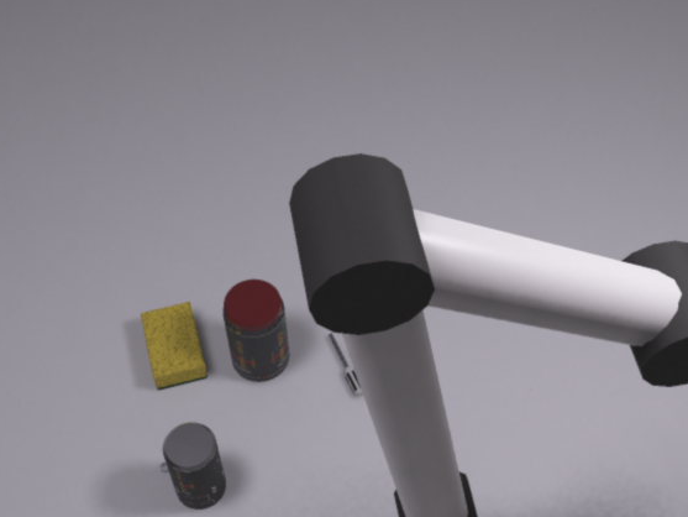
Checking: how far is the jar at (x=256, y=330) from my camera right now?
It's 1.39 m away.

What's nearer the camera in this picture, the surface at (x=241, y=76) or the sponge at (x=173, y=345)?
The sponge at (x=173, y=345), by the look of it.

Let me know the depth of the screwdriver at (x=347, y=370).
Estimated at 1.49 m.

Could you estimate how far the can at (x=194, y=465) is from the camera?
Looks like 1.29 m.

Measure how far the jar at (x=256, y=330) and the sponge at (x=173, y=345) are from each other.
It comes to 0.16 m.

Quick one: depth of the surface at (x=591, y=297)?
Looks like 0.85 m.

